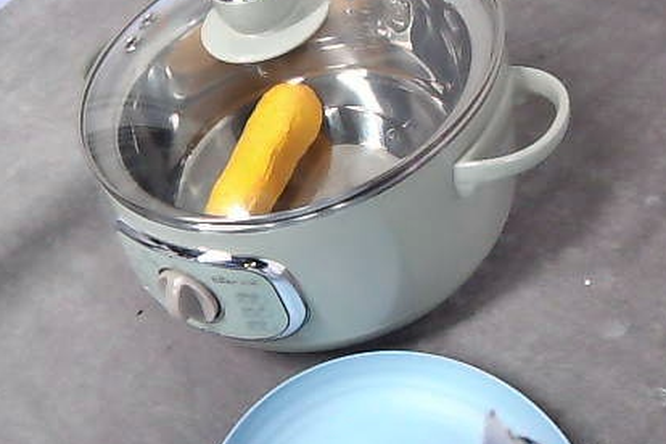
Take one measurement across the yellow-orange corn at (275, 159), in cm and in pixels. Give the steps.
Actual span: about 4.2 cm
Edges: (238, 140), (297, 170)
Apparent span = sqrt((297 - 238)^2 + (170 - 140)^2) = 66 px
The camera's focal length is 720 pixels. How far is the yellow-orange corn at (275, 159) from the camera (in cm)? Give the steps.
Distance from the camera = focal length * actual span / apparent span = 720 * 4.2 / 66 = 45.8 cm
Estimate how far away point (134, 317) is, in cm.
51.4
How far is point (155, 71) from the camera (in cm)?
46.7
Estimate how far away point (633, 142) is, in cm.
46.6
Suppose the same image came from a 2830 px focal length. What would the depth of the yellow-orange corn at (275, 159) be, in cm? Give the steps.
Distance from the camera = focal length * actual span / apparent span = 2830 * 4.2 / 66 = 180.1 cm
